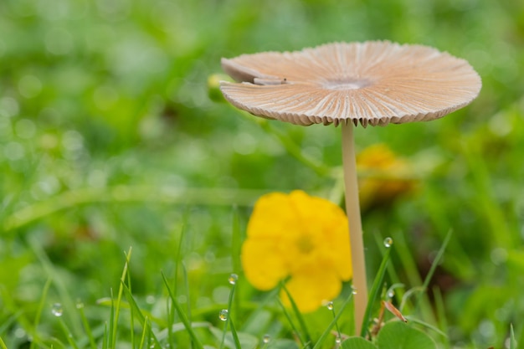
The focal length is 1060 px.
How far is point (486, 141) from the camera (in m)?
0.210
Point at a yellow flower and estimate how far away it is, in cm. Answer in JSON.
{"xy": [298, 248], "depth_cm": 15.4}
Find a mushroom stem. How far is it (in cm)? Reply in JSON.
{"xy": [355, 226], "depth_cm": 13.3}
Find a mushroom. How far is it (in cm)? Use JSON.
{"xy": [351, 101], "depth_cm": 12.2}
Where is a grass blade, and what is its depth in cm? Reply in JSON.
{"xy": [375, 291], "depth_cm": 13.1}
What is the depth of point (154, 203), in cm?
19.8
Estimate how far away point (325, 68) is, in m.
0.137
